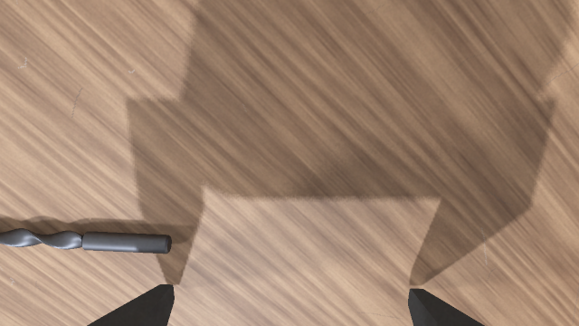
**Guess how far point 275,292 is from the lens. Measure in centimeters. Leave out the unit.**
14.6

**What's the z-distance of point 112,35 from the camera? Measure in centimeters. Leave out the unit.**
11.6

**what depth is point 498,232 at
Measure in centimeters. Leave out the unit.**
13.8

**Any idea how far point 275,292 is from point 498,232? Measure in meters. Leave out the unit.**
0.083

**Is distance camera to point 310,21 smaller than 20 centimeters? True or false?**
true

